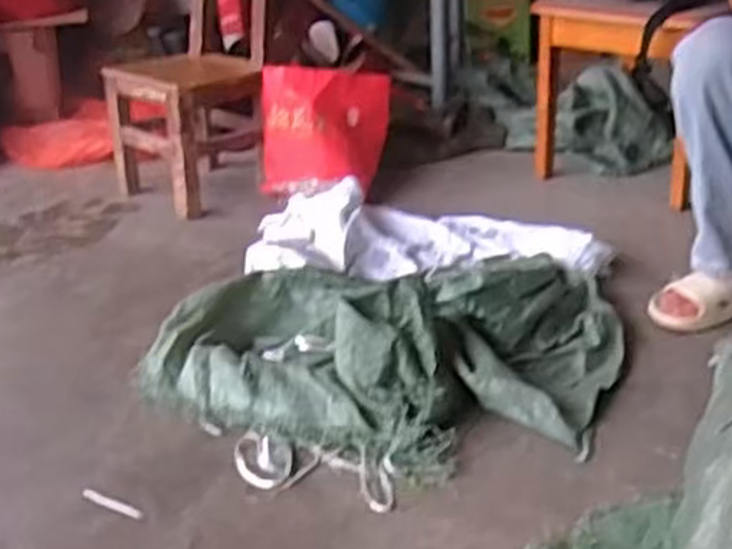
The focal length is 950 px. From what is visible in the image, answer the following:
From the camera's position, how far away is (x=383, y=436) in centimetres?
140.9

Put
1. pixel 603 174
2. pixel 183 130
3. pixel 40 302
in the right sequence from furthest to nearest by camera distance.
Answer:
pixel 603 174 > pixel 183 130 > pixel 40 302

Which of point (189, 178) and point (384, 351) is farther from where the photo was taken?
point (189, 178)

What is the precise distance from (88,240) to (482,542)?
1459mm

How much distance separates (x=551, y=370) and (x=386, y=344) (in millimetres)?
337

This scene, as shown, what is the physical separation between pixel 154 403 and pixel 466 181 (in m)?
1.446

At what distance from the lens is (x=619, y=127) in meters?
2.710

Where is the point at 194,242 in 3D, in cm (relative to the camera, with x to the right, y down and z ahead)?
(-42.0, -7.9, 234.3)

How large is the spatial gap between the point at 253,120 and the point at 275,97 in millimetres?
228

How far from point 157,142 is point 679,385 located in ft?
4.776

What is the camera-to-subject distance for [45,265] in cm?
220.9

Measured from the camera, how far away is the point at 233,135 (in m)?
2.697

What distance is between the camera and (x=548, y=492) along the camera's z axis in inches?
52.06

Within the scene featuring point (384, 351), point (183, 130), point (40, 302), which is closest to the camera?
point (384, 351)

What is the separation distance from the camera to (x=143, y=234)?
2324mm

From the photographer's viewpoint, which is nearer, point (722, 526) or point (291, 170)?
point (722, 526)

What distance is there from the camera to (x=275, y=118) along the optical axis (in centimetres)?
236.0

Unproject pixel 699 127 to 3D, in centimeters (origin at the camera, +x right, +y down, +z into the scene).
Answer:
(56.5, -24.9, 160.8)

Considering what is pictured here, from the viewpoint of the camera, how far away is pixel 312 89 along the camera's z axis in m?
2.348

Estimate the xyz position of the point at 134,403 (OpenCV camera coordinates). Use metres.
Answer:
(-0.383, 0.213, 1.582)

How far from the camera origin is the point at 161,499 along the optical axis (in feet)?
4.484

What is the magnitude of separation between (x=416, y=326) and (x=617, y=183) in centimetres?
137.1

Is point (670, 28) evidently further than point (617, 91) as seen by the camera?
No
